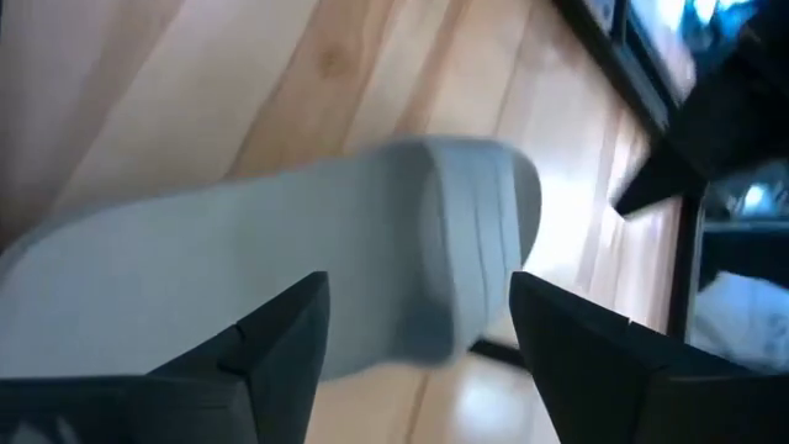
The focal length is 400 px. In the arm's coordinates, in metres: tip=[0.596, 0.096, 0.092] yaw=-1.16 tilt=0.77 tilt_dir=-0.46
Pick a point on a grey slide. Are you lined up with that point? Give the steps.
Grey slide: pixel (308, 247)
Where the gripper would land, going straight down: (300, 280)
Error right in the image ≈ 0.003 m
Error up in the image ≈ 0.015 m
Image right, in the arm's axes = (cos(yaw), sin(yaw)) = (cos(-1.16), sin(-1.16)) = (0.399, -0.917)
Image up, in the arm's axes = (-sin(yaw), cos(yaw)) = (0.917, 0.399)
Move = error right · image right + error up · image up = 0.003 · (0.399, -0.917) + 0.015 · (0.917, 0.399) = (0.015, 0.003) m
New position = tip + move = (0.596, 0.096) + (0.015, 0.003) = (0.611, 0.099) m
Length of the move = √(0.015² + 0.003²) = 0.015 m
Lined up (within 0.02 m)? 0.015 < 0.02, so yes
